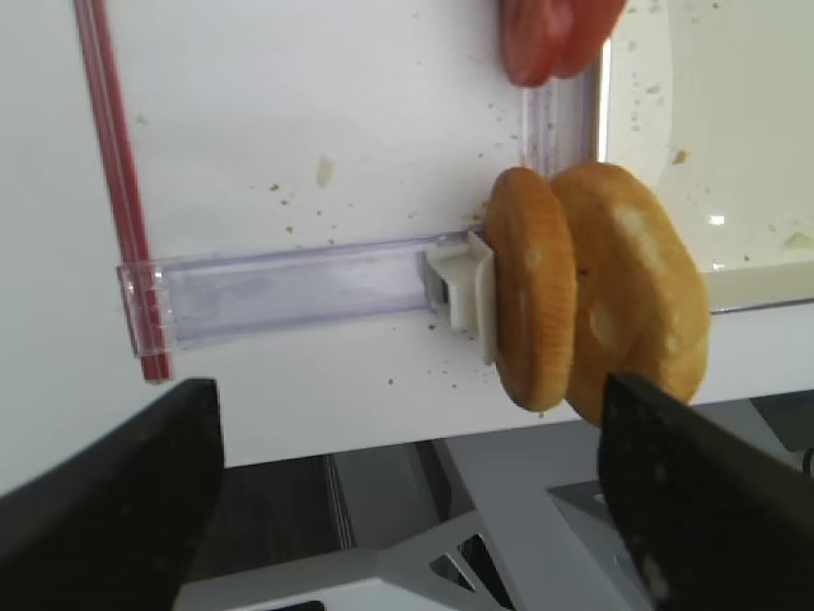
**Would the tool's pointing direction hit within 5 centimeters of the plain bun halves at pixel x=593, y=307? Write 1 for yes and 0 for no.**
0

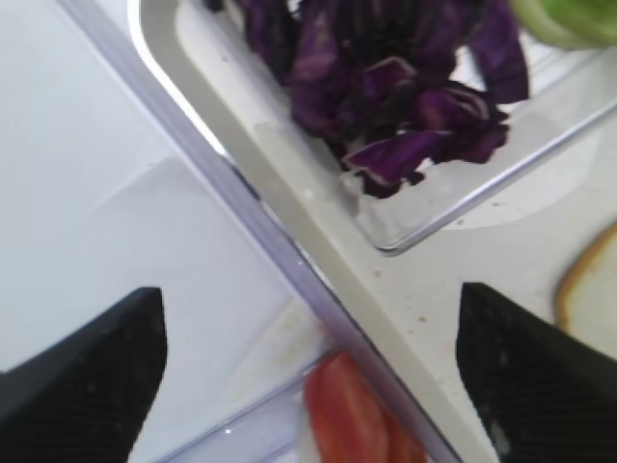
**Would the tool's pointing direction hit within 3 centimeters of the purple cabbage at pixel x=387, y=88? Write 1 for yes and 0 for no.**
0

